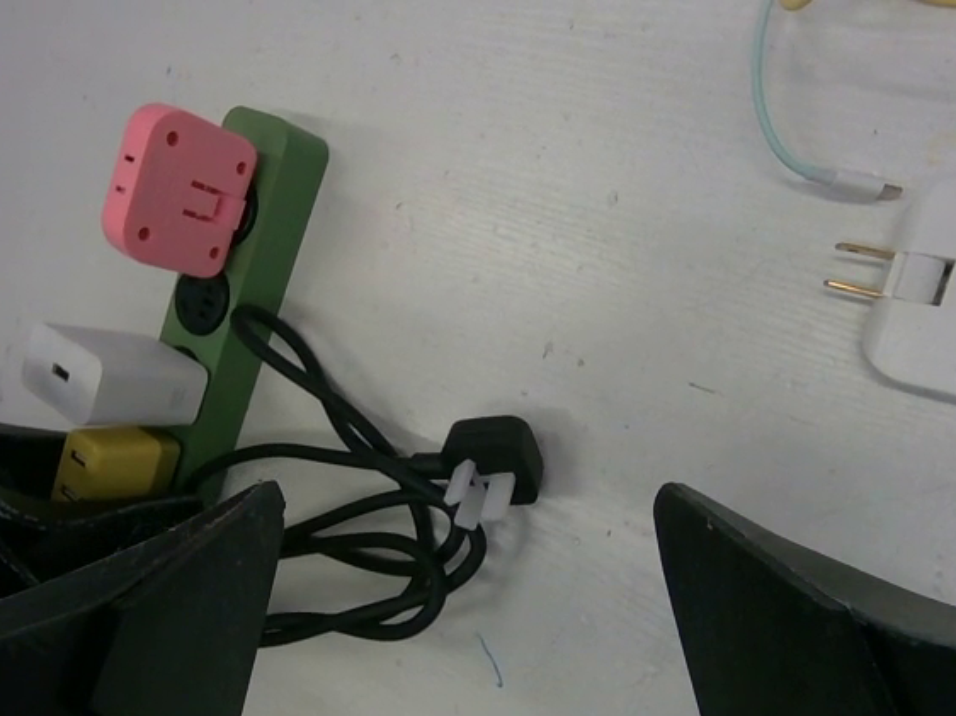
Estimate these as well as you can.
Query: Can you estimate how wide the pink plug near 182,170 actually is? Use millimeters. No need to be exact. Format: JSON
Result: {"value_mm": 53}
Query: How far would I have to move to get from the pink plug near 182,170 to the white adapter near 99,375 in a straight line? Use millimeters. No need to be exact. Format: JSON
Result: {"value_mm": 89}
